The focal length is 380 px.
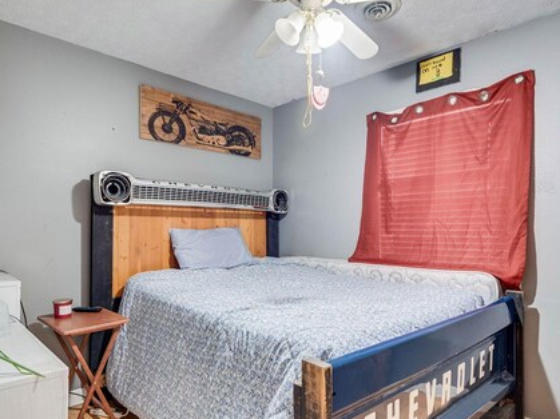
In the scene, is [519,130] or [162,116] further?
[162,116]

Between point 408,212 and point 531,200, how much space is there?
29.3 inches

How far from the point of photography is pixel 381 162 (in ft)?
9.59

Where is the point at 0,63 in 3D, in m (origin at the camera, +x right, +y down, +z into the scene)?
(-1.69, -0.88, 2.37)

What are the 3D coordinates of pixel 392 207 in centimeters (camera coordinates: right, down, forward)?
(83, -1, 283)

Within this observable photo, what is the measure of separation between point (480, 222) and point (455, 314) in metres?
0.91

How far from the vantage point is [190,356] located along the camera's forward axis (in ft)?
5.43

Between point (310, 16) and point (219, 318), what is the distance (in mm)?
1425

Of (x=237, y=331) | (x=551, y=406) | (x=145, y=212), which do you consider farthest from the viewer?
(x=145, y=212)

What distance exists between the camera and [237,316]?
1540 millimetres

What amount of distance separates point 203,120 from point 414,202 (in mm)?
1880

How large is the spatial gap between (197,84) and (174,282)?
1803mm

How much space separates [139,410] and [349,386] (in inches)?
55.7

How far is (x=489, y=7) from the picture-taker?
7.22 ft

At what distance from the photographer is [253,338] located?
1363mm

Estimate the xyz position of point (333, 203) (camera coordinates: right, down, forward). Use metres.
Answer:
(0.46, -0.04, 3.31)

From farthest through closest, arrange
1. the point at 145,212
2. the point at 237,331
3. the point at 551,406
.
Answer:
the point at 145,212 → the point at 551,406 → the point at 237,331

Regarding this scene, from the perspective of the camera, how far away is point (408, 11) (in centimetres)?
222

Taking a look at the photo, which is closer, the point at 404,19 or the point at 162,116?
the point at 404,19

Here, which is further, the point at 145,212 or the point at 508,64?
the point at 145,212

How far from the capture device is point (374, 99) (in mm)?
3068

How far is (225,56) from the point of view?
2790 millimetres

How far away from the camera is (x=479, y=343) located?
5.68 feet
